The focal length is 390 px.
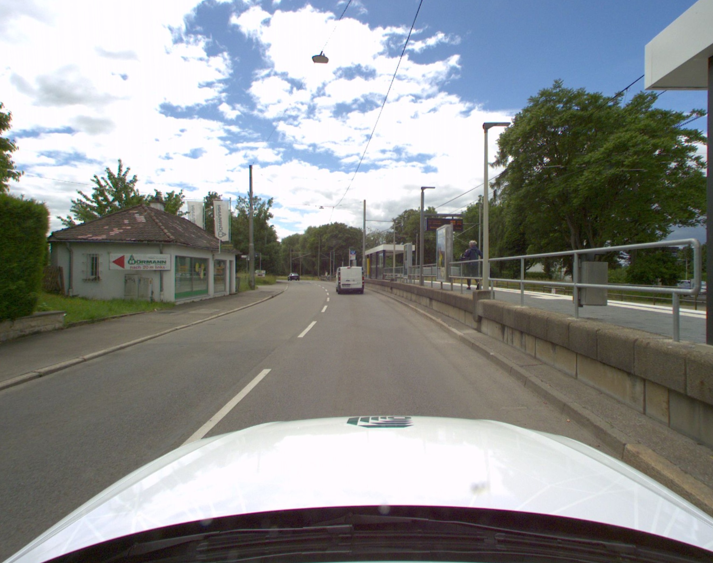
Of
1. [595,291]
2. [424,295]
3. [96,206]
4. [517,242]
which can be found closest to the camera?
[595,291]

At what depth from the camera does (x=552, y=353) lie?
17.8 feet

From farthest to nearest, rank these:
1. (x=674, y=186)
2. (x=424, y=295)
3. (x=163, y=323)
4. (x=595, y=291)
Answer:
(x=674, y=186) > (x=424, y=295) > (x=163, y=323) > (x=595, y=291)

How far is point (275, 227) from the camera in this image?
62.9 m

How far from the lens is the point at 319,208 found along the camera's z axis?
43.1 metres

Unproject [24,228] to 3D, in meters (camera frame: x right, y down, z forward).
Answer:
(-7.04, -1.12, 8.67)

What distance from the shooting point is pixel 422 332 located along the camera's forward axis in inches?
392

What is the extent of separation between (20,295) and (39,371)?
3.26 meters

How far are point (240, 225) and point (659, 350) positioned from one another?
2508 inches

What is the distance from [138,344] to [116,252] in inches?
359

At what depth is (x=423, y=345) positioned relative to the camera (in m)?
8.18

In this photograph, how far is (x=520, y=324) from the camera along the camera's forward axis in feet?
20.8

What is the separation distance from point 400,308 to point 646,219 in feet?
69.7

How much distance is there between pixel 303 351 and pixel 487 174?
565cm

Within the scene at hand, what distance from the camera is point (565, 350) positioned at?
5.11 m

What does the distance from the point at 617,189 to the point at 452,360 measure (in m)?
27.7

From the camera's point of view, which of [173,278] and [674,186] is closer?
[173,278]

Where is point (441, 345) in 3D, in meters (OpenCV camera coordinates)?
(1.79, 1.31, 8.13)

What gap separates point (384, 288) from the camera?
28936 mm

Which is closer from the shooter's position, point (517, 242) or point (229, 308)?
point (229, 308)

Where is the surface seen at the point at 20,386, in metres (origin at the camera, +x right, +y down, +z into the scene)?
(-4.88, 1.51, 6.02)

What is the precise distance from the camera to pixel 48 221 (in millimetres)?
9143

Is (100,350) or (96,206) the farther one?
(96,206)
